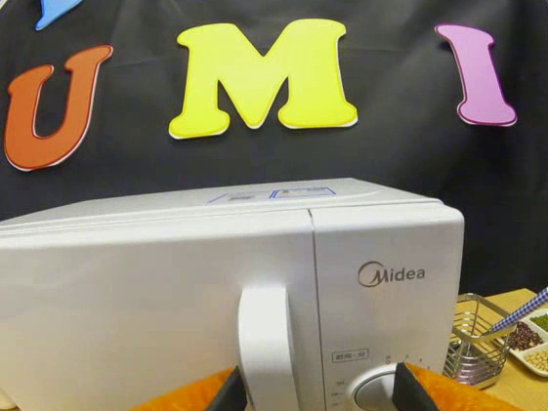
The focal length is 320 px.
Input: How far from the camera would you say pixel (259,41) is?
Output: 54.9 cm, roughly.
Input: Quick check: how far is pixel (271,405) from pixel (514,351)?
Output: Approximately 34.5 cm.
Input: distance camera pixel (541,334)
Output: 26.7 cm or so.
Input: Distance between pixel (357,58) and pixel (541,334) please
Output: 63.0 cm
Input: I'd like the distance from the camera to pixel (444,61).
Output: The depth is 51.6 cm.
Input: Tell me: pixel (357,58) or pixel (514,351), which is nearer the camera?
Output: Pixel (514,351).
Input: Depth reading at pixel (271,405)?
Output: Estimated at 10.8 cm.
